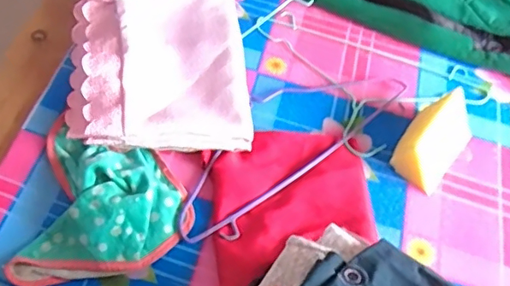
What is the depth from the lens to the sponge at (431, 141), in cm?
76.7
